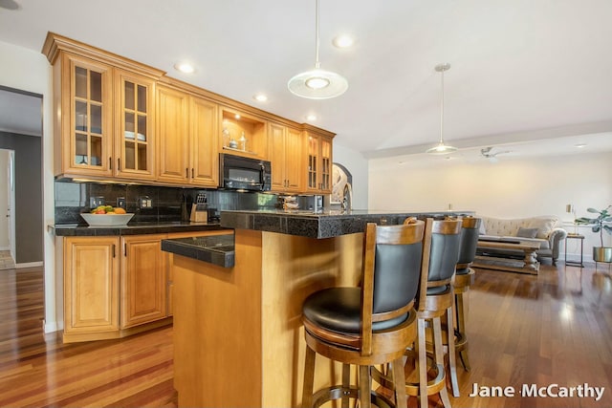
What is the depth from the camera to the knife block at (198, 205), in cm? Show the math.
Edge pixels: (199, 192), (199, 222)
True size across the line of sight ≈ 37.2 cm
Apparent size = 222 - 192 = 30 px
Focal length ≈ 280 px
Depth = focal length * true size / apparent size = 280 * 37.2 / 30 = 347.2 cm
